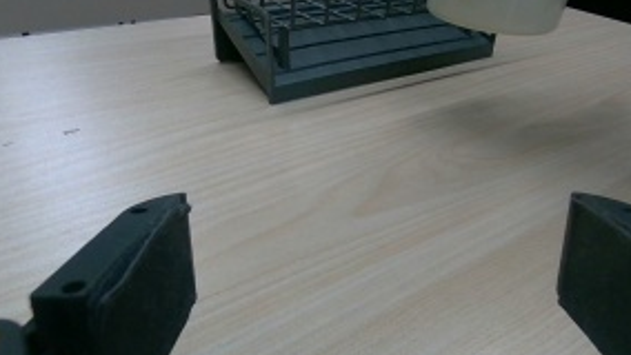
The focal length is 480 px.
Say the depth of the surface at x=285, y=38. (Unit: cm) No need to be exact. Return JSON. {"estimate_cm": 34}
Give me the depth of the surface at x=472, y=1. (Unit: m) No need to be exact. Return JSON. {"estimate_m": 0.26}
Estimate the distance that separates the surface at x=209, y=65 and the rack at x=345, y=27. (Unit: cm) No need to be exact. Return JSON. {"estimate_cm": 12}
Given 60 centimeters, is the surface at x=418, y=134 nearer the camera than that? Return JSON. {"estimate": true}
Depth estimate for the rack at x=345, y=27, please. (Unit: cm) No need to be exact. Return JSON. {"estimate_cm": 40}
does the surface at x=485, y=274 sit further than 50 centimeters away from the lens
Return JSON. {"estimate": false}
